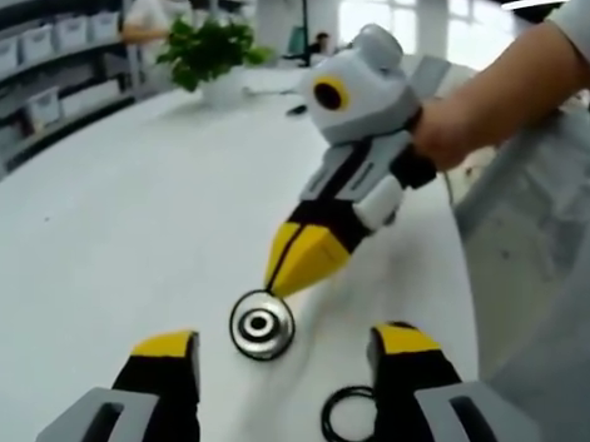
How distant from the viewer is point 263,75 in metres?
1.293

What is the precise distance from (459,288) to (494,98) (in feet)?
0.589

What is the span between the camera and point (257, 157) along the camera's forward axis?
17.31 inches

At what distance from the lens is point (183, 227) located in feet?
0.961

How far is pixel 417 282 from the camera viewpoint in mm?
226

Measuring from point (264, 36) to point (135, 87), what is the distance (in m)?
2.774

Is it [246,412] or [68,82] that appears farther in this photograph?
[68,82]

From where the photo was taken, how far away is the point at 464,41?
9.941ft

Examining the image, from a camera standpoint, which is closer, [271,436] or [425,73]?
[271,436]

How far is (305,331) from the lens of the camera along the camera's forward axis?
0.633 ft

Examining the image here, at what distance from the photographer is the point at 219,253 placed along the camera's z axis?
0.851ft

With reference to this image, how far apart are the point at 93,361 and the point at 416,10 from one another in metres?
5.051

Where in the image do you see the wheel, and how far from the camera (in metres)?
[262, 326], 0.177 metres

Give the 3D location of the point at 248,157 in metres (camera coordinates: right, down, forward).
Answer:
(-0.079, -0.109, 0.441)

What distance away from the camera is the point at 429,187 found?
0.359m

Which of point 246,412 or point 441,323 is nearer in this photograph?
point 246,412

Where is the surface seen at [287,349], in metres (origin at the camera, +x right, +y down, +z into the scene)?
(-0.005, 0.095, 0.180)

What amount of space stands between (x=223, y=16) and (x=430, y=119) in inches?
157.63
